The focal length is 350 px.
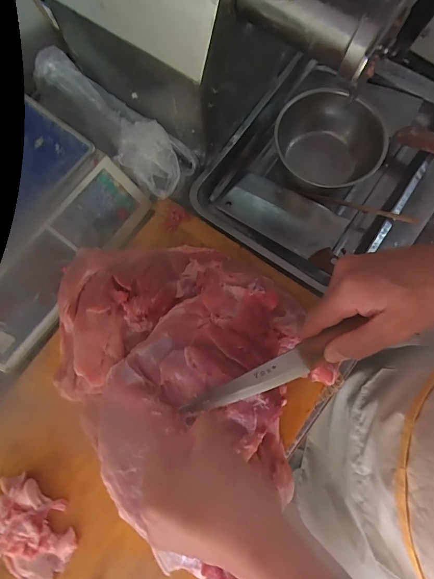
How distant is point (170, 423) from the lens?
13.68 inches

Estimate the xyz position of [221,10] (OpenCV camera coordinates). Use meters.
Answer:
(0.004, -0.273, 0.341)

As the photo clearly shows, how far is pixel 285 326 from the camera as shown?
404 millimetres

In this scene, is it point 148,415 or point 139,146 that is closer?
point 148,415

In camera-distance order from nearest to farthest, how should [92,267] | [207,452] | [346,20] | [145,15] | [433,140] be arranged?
[207,452]
[346,20]
[145,15]
[92,267]
[433,140]

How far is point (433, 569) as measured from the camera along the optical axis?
1.078 feet

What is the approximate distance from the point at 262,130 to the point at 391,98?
0.780 feet

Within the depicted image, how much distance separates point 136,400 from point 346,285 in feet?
0.774

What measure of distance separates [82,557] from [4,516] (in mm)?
110

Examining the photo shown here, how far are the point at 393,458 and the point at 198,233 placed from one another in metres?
0.398

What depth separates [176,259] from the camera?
482mm

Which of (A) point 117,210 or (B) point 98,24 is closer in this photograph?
(B) point 98,24

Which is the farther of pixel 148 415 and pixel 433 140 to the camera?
pixel 433 140

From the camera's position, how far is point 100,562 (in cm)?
43.8

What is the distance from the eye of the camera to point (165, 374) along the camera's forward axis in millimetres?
370

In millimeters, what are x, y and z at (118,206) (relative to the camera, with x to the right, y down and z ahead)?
(-149, -126, 529)

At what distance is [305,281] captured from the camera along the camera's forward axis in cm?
51.2

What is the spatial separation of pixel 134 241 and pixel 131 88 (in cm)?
21.6

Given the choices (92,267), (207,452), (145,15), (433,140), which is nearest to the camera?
(207,452)

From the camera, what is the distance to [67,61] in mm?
494

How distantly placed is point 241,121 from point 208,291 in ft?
1.054

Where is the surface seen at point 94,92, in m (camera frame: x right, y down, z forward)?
(-0.181, -0.292, 0.515)

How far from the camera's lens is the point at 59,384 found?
45.2 cm
